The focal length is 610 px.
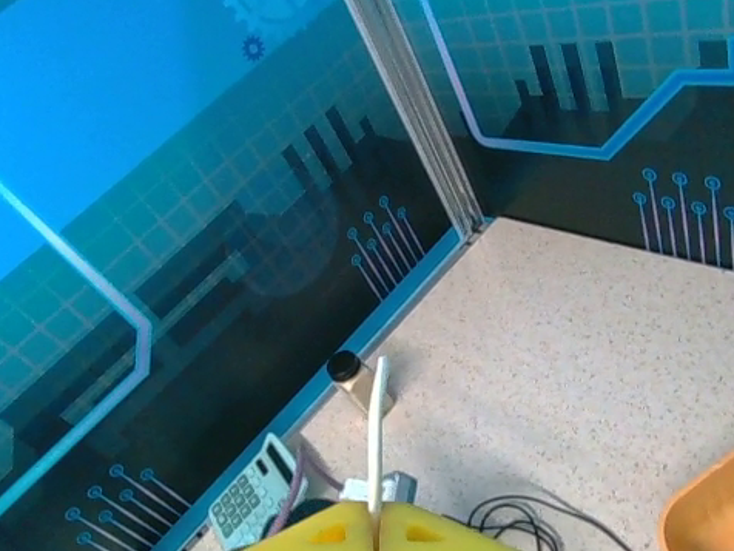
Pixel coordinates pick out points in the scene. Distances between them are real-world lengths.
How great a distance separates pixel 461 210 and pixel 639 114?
1.251 ft

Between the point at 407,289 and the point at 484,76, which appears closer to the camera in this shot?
the point at 484,76

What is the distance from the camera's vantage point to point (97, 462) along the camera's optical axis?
2.478 ft

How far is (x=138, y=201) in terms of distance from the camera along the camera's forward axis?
712mm

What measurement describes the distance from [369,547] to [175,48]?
2.375ft

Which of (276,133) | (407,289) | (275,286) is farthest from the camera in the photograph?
(407,289)

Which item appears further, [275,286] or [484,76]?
[275,286]

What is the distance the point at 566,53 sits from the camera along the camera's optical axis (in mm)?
688

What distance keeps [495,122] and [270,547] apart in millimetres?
837

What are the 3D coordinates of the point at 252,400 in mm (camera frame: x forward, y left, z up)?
(881, 169, -184)

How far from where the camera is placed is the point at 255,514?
0.755 m

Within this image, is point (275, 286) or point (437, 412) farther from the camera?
point (275, 286)

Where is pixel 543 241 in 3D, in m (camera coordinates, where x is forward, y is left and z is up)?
(0.906, -0.264, 0.050)

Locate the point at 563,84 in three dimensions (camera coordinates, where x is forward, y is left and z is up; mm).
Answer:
(720, -231, 224)

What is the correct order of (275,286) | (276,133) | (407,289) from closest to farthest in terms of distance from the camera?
(276,133), (275,286), (407,289)

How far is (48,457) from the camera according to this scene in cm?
71.5

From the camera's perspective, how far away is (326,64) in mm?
824

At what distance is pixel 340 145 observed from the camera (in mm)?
869

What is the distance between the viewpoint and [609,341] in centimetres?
72.7

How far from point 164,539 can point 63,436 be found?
0.755ft

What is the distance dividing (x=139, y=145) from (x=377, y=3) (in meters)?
0.370

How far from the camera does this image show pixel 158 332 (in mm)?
764

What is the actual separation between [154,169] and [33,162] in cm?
12.8
